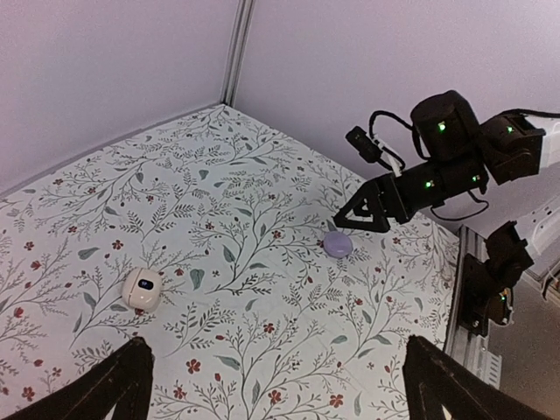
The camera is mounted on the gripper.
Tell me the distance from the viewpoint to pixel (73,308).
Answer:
290 millimeters
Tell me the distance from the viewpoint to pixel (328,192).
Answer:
594 millimeters
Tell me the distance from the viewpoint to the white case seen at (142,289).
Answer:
316 millimeters
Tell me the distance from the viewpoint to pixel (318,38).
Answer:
629 millimeters
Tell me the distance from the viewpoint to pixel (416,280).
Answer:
467 millimeters
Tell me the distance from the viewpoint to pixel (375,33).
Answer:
554 millimeters
